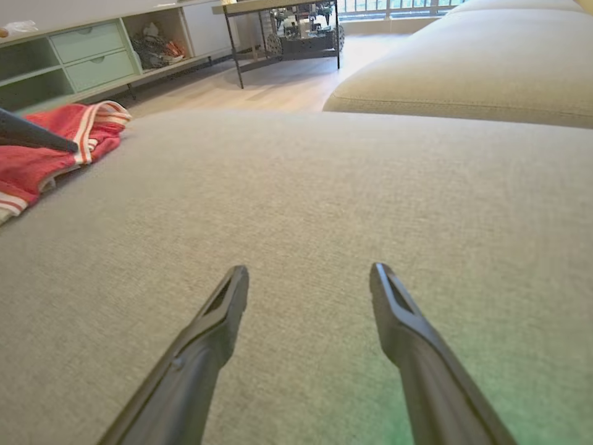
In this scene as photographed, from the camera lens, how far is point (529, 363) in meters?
0.098

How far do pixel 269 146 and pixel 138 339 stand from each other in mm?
192

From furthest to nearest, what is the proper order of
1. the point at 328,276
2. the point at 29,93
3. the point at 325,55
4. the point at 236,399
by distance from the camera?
1. the point at 325,55
2. the point at 29,93
3. the point at 328,276
4. the point at 236,399

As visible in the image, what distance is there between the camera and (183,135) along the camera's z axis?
13.40 inches

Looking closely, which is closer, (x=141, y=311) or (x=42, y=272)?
(x=141, y=311)

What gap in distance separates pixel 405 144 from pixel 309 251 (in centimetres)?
14.2

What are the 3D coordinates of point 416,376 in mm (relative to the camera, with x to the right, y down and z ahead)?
(27, 35, 66)

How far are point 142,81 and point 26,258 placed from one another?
103.78 inches

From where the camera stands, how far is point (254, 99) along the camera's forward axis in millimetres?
1886

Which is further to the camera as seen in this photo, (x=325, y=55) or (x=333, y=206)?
(x=325, y=55)

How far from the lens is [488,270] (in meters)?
0.131

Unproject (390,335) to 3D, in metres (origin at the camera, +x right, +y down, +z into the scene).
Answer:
(0.026, 0.031, 0.081)

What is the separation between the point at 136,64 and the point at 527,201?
96.83 inches

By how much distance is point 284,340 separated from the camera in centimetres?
12.1

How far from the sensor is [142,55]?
224.8 centimetres

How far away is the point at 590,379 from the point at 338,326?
86 millimetres

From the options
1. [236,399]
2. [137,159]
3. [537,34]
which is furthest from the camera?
[537,34]

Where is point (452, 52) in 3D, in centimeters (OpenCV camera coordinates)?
(29.9, -32.6, 59.4)

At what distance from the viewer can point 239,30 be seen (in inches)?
112.03

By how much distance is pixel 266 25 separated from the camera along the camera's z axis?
274.2 cm

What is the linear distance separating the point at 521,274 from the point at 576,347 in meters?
0.035

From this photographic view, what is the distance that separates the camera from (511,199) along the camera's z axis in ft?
0.549

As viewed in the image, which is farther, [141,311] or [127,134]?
[127,134]
